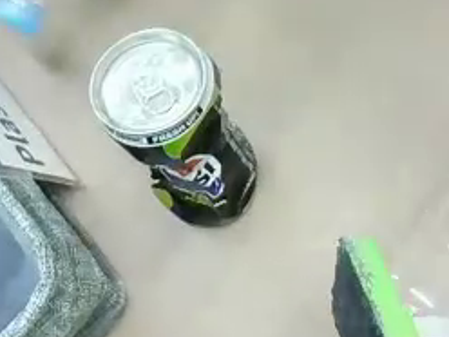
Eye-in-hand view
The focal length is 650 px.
Am I right that the black can is wider than 8 cm?
no
